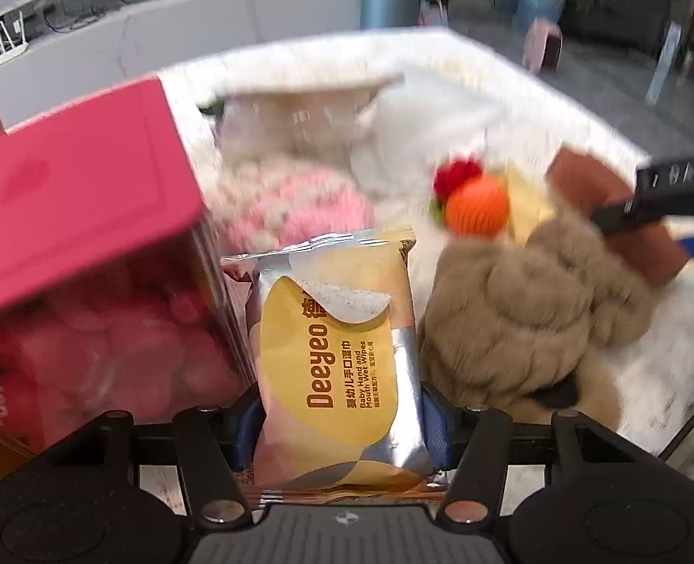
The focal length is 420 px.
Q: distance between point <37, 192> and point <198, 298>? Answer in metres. 0.065 metres
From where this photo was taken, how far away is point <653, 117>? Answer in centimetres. 142.1 centimetres
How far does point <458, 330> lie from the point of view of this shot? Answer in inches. 6.9 inches
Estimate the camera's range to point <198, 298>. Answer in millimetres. 125 millimetres
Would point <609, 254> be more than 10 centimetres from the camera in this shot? Yes
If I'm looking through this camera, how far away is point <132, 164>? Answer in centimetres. 10.8 centimetres
